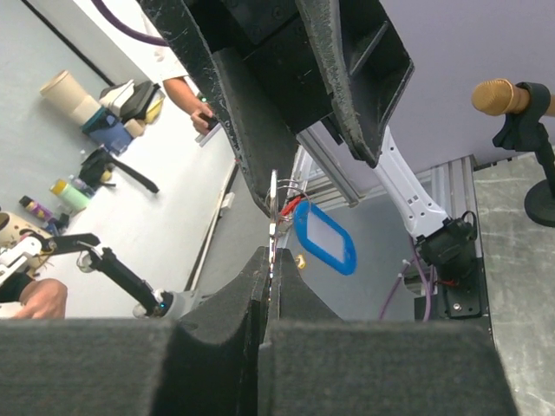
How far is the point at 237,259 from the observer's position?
2.58 m

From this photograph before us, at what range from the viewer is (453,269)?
650 mm

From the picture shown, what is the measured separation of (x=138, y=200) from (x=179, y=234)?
0.39 meters

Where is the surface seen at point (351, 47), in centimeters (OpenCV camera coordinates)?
(3.1, -6.8, 15.7)

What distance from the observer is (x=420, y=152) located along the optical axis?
883 mm

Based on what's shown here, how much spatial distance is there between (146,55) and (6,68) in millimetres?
983

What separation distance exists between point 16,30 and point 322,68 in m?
3.28

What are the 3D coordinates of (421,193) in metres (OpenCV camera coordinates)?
(0.224, -0.022, 0.576)

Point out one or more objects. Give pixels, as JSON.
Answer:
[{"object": "glossy blue plastic tag", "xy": [324, 236]}]

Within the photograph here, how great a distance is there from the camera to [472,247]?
2.148 ft

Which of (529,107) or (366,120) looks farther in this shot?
(529,107)

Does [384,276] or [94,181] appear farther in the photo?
[94,181]

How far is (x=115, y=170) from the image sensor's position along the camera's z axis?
8.697 ft

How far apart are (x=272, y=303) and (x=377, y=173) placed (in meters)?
0.50

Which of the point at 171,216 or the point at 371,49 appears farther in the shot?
the point at 171,216

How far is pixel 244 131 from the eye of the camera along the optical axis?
6.22 inches

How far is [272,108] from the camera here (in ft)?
0.64

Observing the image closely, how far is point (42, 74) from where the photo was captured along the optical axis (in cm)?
265.8
